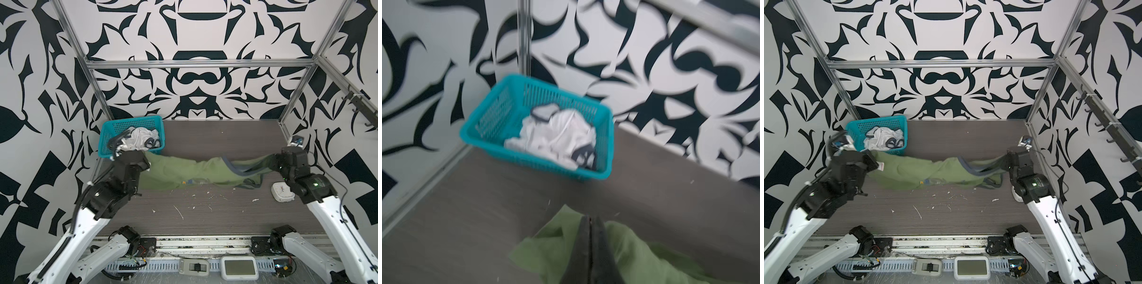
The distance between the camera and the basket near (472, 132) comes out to 38.6 centimeters.
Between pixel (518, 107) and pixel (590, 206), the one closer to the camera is pixel (590, 206).
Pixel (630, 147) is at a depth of 59.4 centimeters.
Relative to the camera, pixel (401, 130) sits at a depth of 36.1 centimeters.
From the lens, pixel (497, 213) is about 38.4 centimeters away.
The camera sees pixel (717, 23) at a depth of 35.3 centimeters.
